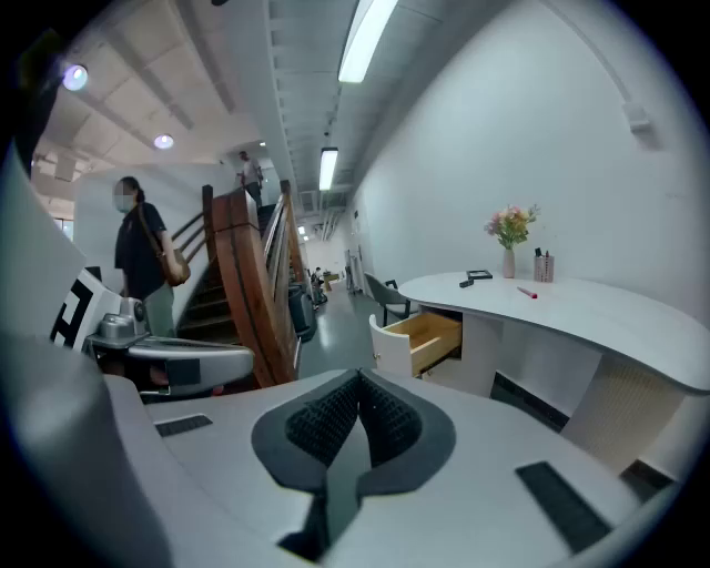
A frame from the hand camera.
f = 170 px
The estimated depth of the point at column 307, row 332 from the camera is 2.2 m.
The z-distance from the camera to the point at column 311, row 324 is 2.3 m.
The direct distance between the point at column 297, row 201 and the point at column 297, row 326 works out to 3.1 m.
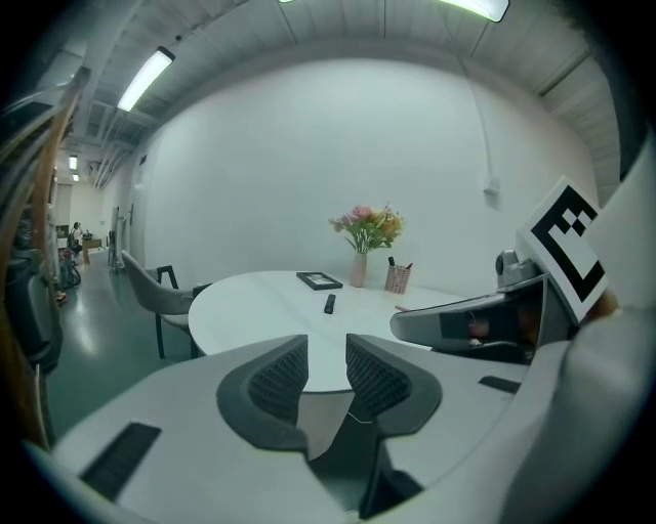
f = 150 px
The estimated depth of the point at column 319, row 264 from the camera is 0.8 m.
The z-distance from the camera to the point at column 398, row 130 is 0.6 m.
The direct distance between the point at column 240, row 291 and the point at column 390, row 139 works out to 0.9 m.
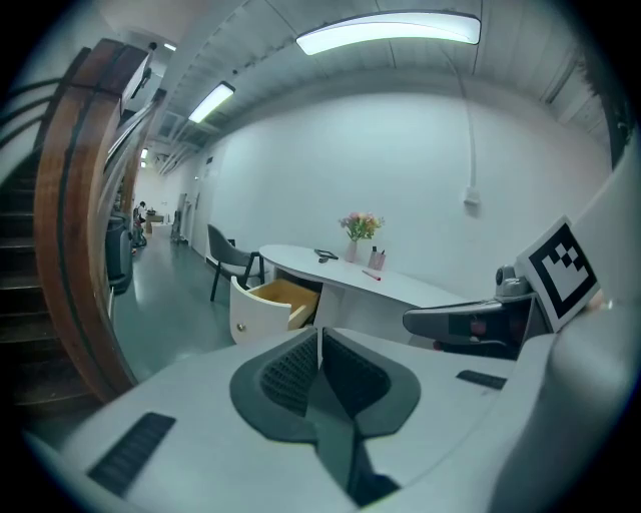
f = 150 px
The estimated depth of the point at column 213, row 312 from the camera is 1.2 m.
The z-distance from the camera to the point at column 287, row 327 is 0.5 m.
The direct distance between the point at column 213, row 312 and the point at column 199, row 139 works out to 4.0 m.
